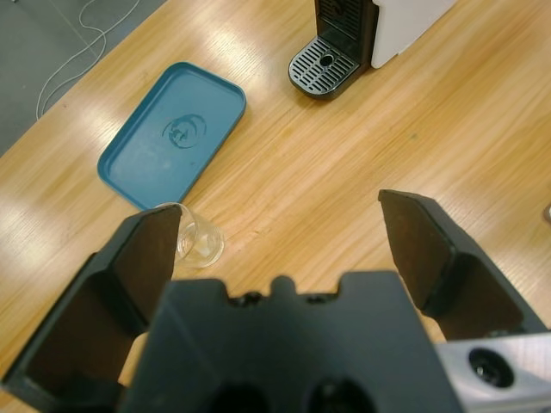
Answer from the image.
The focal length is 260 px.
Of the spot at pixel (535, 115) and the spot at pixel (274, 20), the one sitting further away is the spot at pixel (274, 20).
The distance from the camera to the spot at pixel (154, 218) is 9.7cm.
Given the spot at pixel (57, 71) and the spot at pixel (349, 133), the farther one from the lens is the spot at pixel (57, 71).
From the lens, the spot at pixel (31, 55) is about 176.5cm away.
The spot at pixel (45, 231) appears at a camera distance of 41.7cm.
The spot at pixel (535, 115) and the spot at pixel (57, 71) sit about 242.2cm from each other.
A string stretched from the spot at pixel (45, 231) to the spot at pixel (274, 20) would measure 51.7cm.
